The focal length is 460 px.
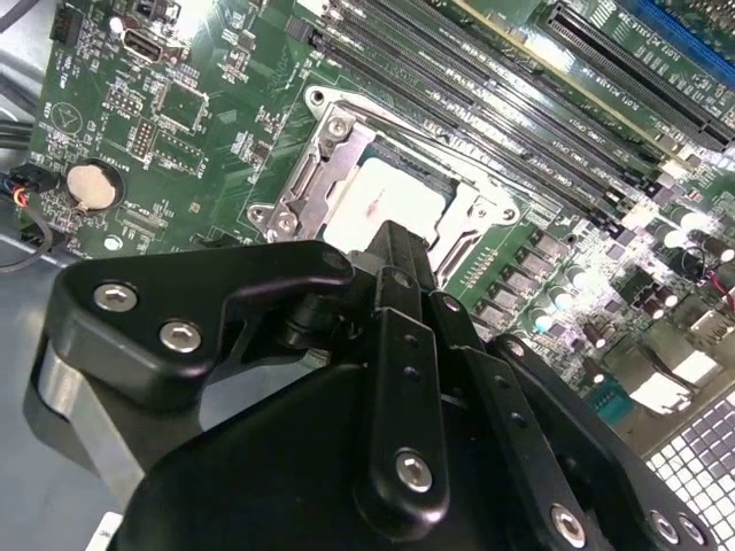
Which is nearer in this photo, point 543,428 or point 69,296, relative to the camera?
point 69,296

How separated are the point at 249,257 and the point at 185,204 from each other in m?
0.121

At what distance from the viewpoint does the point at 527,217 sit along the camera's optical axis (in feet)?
0.662

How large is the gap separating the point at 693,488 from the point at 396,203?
0.176m

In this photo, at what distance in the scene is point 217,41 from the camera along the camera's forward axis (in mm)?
172

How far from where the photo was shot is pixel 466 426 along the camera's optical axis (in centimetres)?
8.9

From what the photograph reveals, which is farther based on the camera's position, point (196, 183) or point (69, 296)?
point (196, 183)

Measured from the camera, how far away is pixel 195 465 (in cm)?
5.9

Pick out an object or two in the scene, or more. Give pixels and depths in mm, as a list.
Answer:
- silver square (373,207): 192 mm

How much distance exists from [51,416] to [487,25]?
0.177m

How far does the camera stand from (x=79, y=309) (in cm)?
6.7

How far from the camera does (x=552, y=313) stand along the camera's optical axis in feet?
0.736

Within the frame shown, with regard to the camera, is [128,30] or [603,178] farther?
[603,178]

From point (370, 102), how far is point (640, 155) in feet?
0.360

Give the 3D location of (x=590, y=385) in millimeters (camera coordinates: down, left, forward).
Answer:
(61, -122, 244)

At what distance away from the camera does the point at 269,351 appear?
0.107 m

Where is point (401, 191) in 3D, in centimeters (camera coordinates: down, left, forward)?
(-3.4, -1.5, 18.9)

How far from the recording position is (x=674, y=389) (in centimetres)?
20.7
